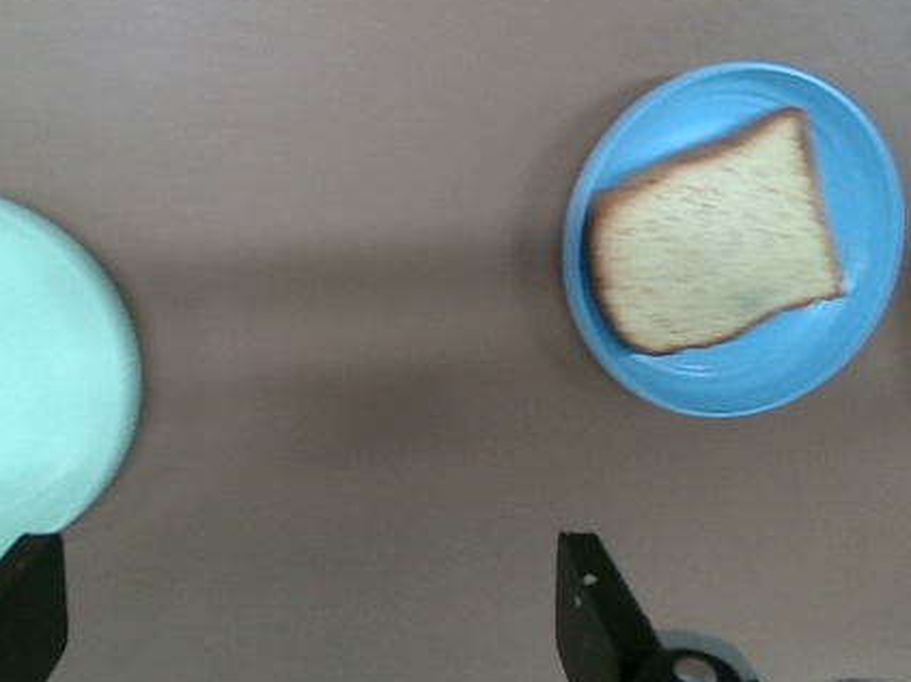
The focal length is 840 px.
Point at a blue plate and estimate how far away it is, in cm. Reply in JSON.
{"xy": [797, 349], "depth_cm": 48.1}
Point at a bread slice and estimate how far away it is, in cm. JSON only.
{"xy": [711, 242], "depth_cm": 45.3}
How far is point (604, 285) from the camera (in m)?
0.454
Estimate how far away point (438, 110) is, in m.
0.449
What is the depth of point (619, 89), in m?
0.461
